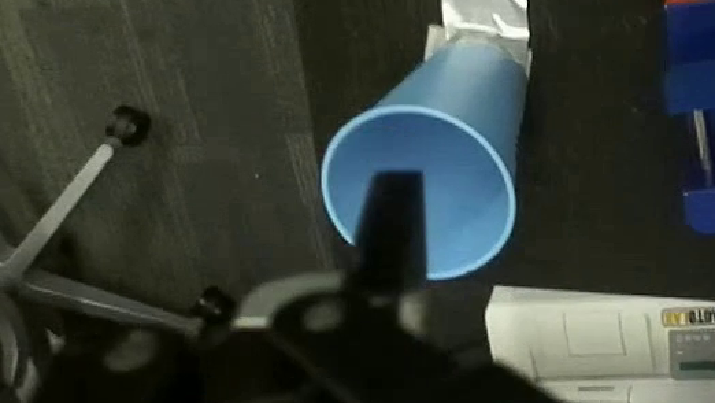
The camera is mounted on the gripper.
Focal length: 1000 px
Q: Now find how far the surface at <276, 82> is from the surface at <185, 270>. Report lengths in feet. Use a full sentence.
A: Measured point to point, the surface at <185, 270> and the surface at <276, 82> are 1.4 ft apart.
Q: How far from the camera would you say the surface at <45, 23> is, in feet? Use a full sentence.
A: Looking through the camera, the surface at <45, 23> is about 5.7 ft away.
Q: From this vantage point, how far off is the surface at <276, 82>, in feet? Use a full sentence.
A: The estimated depth of the surface at <276, 82> from the camera is 5.4 ft.
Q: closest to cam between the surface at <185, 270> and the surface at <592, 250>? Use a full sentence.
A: Comparing the surface at <185, 270> and the surface at <592, 250>, the smaller distance from the camera belongs to the surface at <592, 250>.
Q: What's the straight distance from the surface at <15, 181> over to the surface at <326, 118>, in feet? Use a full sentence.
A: The actual distance between the surface at <15, 181> and the surface at <326, 118> is close to 4.7 ft.
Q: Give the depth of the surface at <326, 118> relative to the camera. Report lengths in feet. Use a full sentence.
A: Along the camera's viewing axis, the surface at <326, 118> is 2.1 ft out.
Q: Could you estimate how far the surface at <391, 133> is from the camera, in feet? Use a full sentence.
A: The depth at the surface at <391, 133> is 1.7 ft.
